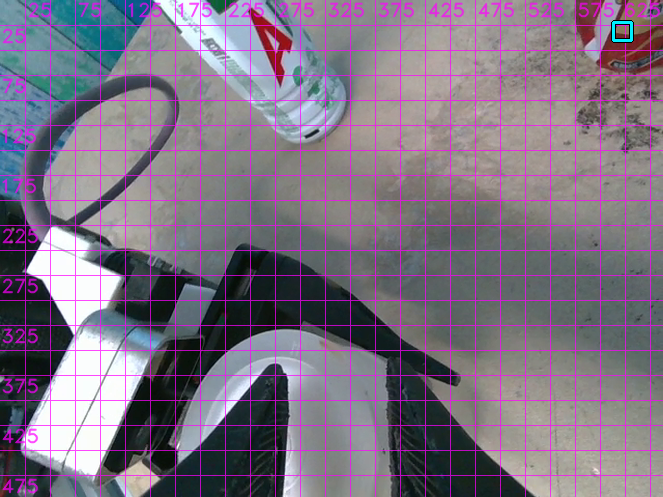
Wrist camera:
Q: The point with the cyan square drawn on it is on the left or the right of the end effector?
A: My answer: right.
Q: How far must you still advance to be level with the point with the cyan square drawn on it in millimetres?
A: Still 170 mm.
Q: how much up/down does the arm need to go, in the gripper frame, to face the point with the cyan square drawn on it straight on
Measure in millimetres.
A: I'd say 75 mm up.
